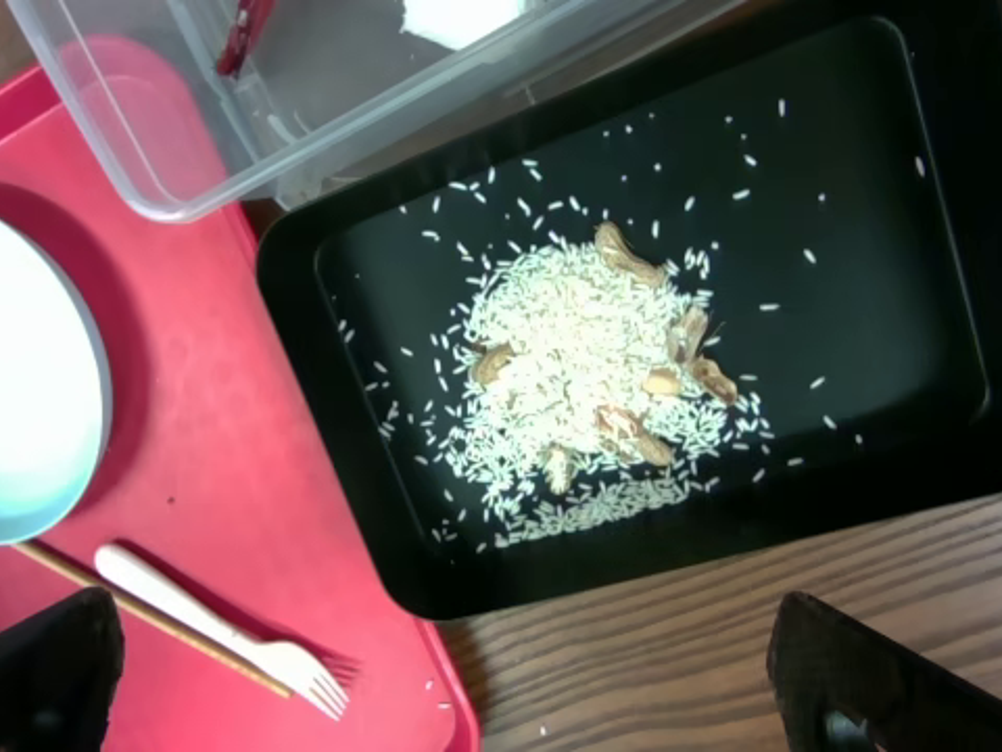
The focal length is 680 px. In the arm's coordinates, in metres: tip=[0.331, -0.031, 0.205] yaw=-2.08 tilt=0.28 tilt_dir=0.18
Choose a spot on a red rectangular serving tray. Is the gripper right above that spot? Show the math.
Red rectangular serving tray: at (216, 494)
Going straight down, the gripper lands at: (531, 356)
Error right in the image: about -0.158 m
Error up in the image: about -0.082 m
Image right, in the arm's axes = (cos(yaw), sin(yaw)) = (cos(-2.08), sin(-2.08)) = (-0.487, -0.873)
Image up, in the arm's axes = (-sin(yaw), cos(yaw)) = (0.873, -0.487)
Move = error right * image right + error up * image up = -0.158 * (-0.487, -0.873) + (-0.082) * (0.873, -0.487) = (0.005, 0.178) m
Goal = tip + move = (0.331, -0.031) + (0.005, 0.178) = (0.336, 0.147) m
Length of the move = sqrt(0.005^2 + 0.178^2) = 0.178 m
Lined up (within 0.02 m)? 0.178 >= 0.02, so no
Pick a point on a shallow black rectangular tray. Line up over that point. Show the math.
Shallow black rectangular tray: at (921, 316)
Going straight down, the gripper lands at: (531, 356)
Error right in the image: about 0.152 m
Error up in the image: about 0.022 m
Image right, in the arm's axes = (cos(yaw), sin(yaw)) = (cos(-2.08), sin(-2.08)) = (-0.487, -0.873)
Image up, in the arm's axes = (-sin(yaw), cos(yaw)) = (0.873, -0.487)
Move = error right * image right + error up * image up = 0.152 * (-0.487, -0.873) + 0.022 * (0.873, -0.487) = (-0.055, -0.143) m
Goal = tip + move = (0.331, -0.031) + (-0.055, -0.143) = (0.276, -0.174) m
Length of the move = sqrt((-0.055)^2 + (-0.143)^2) = 0.153 m
Already lined up (within 0.02 m)? 0.153 >= 0.02, so no
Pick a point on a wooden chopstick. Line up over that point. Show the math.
Wooden chopstick: at (30, 550)
Going straight down, the gripper lands at: (531, 356)
Error right in the image: about -0.273 m
Error up in the image: about -0.124 m
Image right, in the arm's axes = (cos(yaw), sin(yaw)) = (cos(-2.08), sin(-2.08)) = (-0.487, -0.873)
Image up, in the arm's axes = (-sin(yaw), cos(yaw)) = (0.873, -0.487)
Move = error right * image right + error up * image up = -0.273 * (-0.487, -0.873) + (-0.124) * (0.873, -0.487) = (0.025, 0.299) m
Goal = tip + move = (0.331, -0.031) + (0.025, 0.299) = (0.356, 0.268) m
Length of the move = sqrt(0.025^2 + 0.299^2) = 0.300 m
Already lined up (within 0.02 m)? 0.300 >= 0.02, so no
